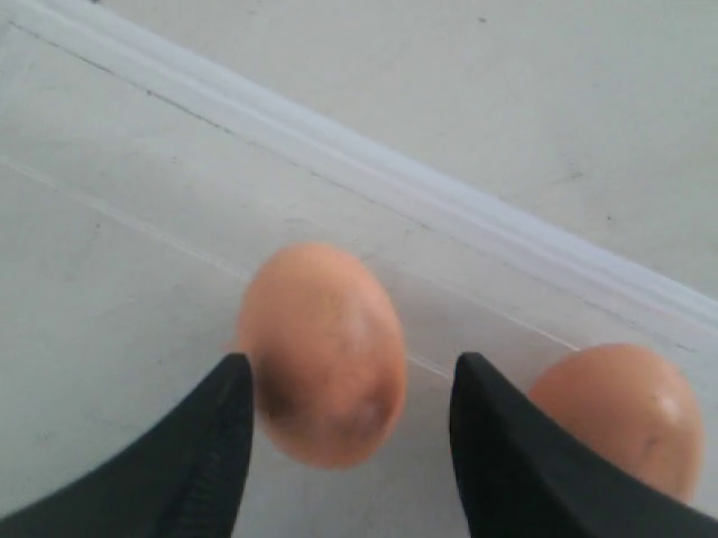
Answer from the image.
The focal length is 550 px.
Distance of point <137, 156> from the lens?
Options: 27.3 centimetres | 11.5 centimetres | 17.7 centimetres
17.7 centimetres
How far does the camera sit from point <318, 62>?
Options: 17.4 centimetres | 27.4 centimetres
17.4 centimetres
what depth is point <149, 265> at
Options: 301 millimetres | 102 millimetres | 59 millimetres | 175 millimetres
175 millimetres
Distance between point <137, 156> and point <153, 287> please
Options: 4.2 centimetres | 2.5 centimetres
4.2 centimetres
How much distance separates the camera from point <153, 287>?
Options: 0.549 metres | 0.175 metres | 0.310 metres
0.175 metres
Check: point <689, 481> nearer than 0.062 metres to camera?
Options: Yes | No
No
